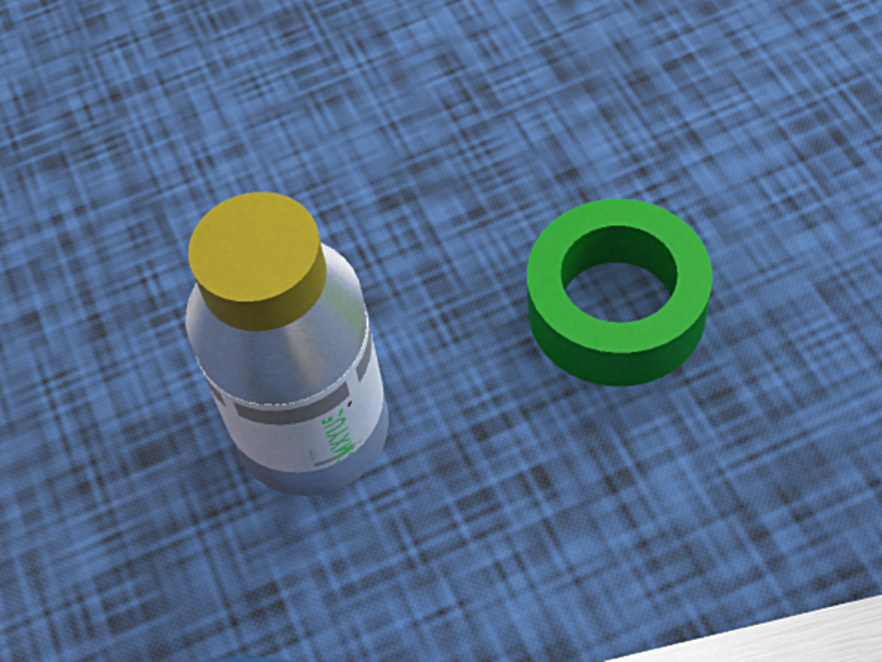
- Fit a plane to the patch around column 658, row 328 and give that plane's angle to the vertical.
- 90 deg
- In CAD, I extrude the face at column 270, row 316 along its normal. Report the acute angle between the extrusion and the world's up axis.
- 90 deg
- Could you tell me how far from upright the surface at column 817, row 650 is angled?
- 90 deg
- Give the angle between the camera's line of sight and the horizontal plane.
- 59 deg
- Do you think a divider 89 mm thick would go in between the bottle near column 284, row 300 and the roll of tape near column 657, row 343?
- no
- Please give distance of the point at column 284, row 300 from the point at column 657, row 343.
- 113 mm
